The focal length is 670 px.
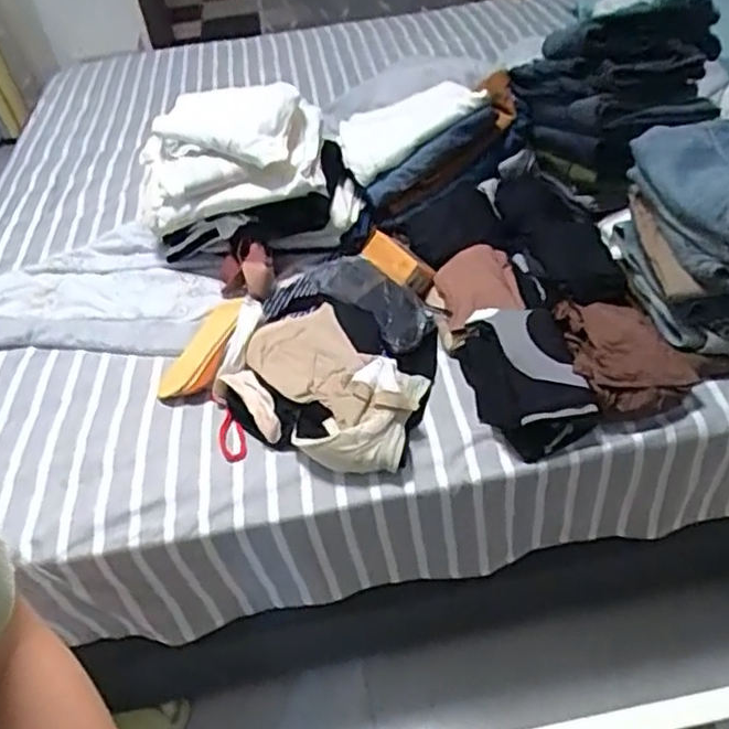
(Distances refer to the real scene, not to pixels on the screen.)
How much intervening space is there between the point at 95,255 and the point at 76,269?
0.05 metres

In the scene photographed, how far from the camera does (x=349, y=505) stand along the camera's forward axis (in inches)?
34.36

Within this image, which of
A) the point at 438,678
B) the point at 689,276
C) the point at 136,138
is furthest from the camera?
the point at 136,138

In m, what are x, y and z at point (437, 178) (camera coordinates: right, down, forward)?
(0.133, -0.342, 1.215)

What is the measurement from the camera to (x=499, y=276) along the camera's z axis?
3.492 ft

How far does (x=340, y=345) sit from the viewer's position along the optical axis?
976 millimetres

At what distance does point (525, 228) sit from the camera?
1.20 m

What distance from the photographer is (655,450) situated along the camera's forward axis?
2.922ft

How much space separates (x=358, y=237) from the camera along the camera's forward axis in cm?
121.3

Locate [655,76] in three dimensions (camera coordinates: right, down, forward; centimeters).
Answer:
(43.8, -43.3, 98.6)

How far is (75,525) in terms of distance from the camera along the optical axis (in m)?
0.88

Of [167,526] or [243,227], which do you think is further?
[243,227]

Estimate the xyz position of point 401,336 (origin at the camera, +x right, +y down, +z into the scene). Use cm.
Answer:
(5.5, -4.1, 98.6)

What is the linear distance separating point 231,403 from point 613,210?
0.69 meters

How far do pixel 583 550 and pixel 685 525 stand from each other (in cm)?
15.4

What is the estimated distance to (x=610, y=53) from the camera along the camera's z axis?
94.8 centimetres

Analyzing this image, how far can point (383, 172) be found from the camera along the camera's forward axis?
121.0 centimetres

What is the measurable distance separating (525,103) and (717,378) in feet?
1.90

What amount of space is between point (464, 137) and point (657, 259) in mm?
451

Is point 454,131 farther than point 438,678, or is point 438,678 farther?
point 454,131

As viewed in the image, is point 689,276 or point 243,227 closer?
point 689,276

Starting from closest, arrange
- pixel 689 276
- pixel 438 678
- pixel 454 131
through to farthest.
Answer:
1. pixel 689 276
2. pixel 438 678
3. pixel 454 131

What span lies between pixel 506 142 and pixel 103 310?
0.79 metres
